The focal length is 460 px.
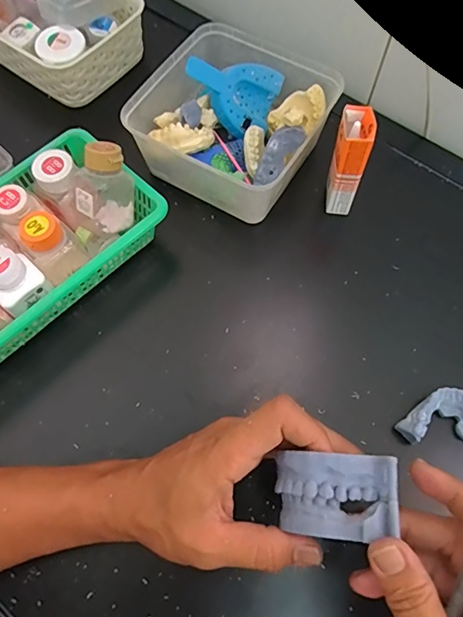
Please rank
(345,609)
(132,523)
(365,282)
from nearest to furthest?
(132,523)
(345,609)
(365,282)

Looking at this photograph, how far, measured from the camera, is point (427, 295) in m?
0.423

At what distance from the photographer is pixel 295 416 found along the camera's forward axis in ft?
0.868

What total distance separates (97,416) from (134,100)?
0.943 feet

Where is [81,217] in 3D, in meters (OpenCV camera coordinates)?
(-0.136, -0.082, 0.419)

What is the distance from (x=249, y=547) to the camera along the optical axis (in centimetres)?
26.5

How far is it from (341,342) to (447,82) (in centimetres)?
39.9

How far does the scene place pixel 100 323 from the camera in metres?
0.440

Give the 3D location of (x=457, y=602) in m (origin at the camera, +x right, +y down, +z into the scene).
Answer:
(0.121, 0.157, 0.246)

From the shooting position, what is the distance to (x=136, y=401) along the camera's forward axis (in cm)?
38.4

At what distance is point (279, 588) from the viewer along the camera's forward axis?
32.9 cm

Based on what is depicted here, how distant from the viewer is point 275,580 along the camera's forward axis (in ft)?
1.084

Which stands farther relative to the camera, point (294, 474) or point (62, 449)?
point (62, 449)

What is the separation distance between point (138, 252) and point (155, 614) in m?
0.296

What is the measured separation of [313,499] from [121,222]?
0.916ft

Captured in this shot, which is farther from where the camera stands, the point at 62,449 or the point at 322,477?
the point at 62,449

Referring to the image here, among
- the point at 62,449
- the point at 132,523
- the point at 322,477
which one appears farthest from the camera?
the point at 62,449

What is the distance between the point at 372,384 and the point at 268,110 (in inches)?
11.49

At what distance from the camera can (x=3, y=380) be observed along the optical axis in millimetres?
401

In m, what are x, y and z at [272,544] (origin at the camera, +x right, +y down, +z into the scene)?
(0.023, 0.135, 0.263)

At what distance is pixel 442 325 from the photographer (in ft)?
1.341

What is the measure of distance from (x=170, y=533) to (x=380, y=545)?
121 mm

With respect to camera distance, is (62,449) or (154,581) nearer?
(154,581)
